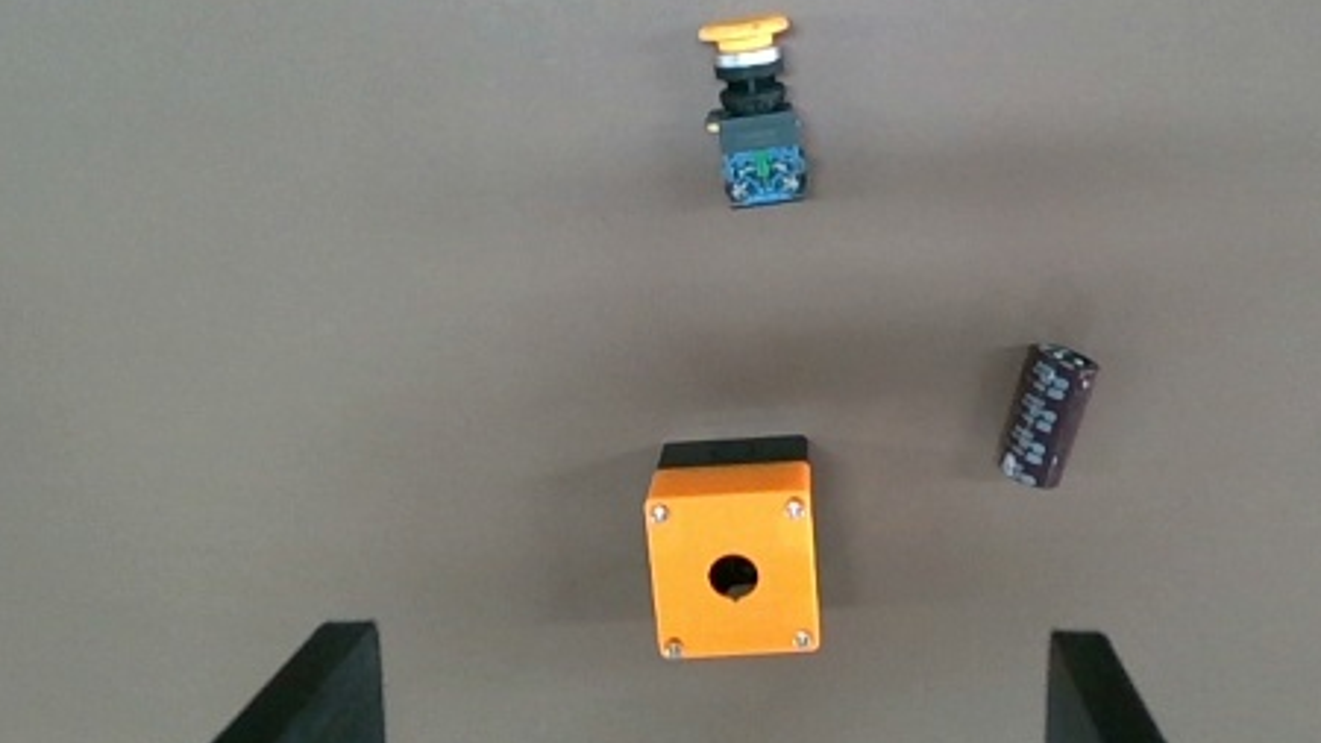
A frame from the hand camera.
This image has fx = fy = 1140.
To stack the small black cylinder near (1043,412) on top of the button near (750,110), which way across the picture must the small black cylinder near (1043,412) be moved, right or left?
Left.
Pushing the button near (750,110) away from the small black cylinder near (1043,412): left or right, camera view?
Left.
